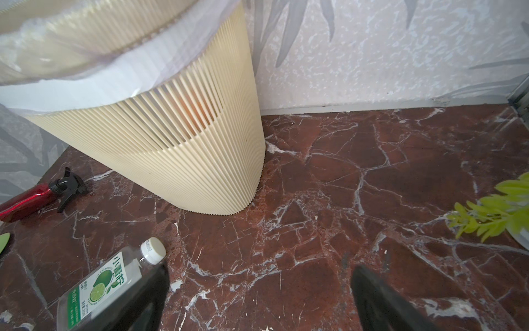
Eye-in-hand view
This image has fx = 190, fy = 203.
If the robot shifts sideways to the camera's right, does it go away from or toward the lime bottle at (87, 299)? Return JSON.
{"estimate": "away from"}

To set a sponge in the opposite half of the image from the lime bottle at (87, 299), should the robot put it in the left or right half? Return JSON.
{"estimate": "right"}

